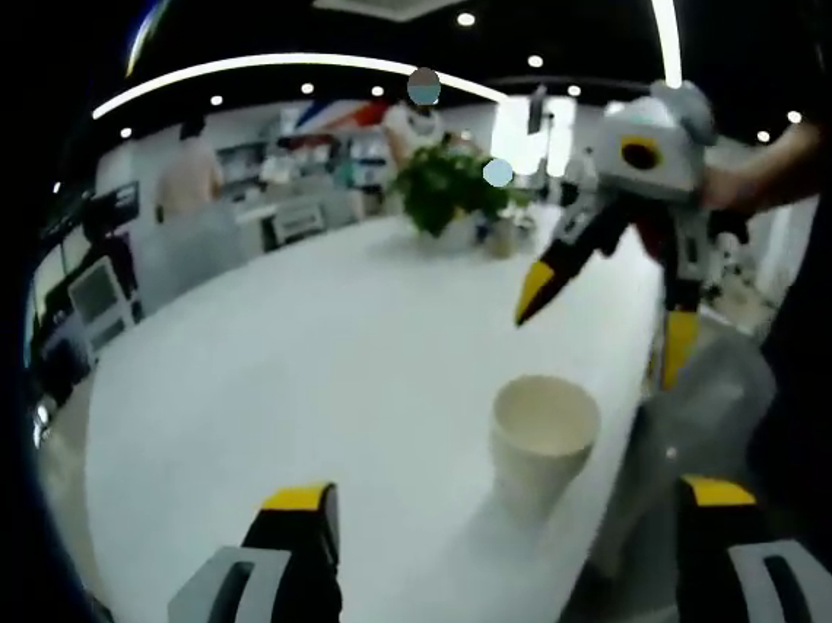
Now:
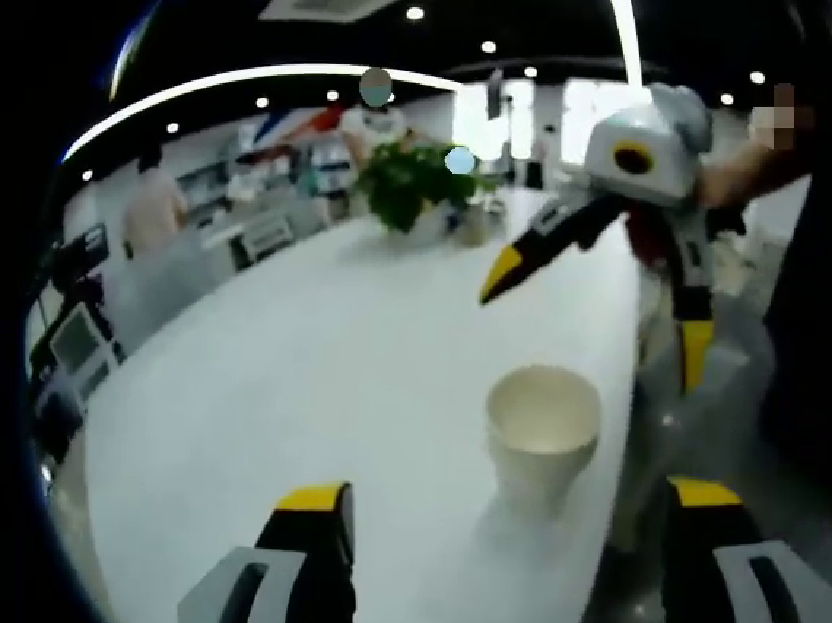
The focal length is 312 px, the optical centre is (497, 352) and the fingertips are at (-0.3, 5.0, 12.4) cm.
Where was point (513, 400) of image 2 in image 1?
[518, 402]
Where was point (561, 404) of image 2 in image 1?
[561, 409]
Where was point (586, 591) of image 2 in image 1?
[563, 599]
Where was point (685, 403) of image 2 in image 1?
[681, 434]
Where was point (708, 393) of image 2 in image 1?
[704, 427]
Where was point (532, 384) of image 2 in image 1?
[537, 389]
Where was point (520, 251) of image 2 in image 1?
[550, 265]
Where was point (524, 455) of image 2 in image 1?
[521, 454]
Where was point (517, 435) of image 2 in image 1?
[517, 437]
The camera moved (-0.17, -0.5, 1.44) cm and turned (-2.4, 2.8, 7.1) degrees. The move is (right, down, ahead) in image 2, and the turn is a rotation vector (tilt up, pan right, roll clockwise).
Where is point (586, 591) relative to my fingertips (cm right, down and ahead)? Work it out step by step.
Same point in image 1: (563, 599)
Lens distortion: too large to triangulate
Estimated depth ≈ 17.5 cm
Right of the camera ≈ 6.6 cm
Down from the camera ≈ 17.9 cm
From the fingertips = (right, down, depth) − fingertips = (6.6, 17.9, 17.5) − (-0.3, 5.0, 12.4) = (6.9, 12.9, 5.1) cm
Would closing now pinch that exact spot? no
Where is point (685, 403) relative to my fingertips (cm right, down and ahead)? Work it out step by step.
Same point in image 1: (681, 434)
Lens distortion: too large to triangulate
Estimated depth ≈ 28.6 cm
Right of the camera ≈ 20.1 cm
Down from the camera ≈ 5.4 cm
From the fingertips = (right, down, depth) − fingertips = (20.1, 5.4, 28.6) − (-0.3, 5.0, 12.4) = (20.4, 0.4, 16.2) cm
Would closing now pinch that exact spot? no
